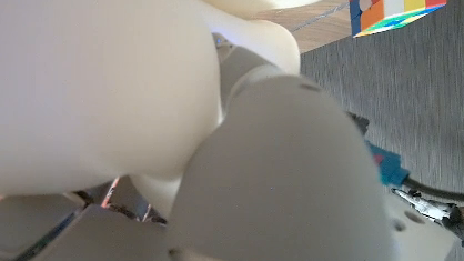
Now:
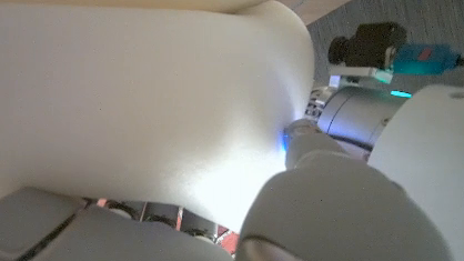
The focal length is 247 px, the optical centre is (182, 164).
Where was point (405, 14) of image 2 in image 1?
[413, 58]
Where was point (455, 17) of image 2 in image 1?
[461, 69]
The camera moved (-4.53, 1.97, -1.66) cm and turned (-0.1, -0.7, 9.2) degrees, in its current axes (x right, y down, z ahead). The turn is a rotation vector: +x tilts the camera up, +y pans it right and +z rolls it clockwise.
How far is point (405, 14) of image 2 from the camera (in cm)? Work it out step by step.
In image 1: (413, 58)
Lens distortion: small, but non-square pixels can throw off triangulation
Estimated depth ≈ 149.4 cm
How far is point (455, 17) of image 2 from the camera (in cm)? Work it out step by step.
In image 1: (461, 69)
Lens distortion: small, but non-square pixels can throw off triangulation
Estimated depth ≈ 147.5 cm
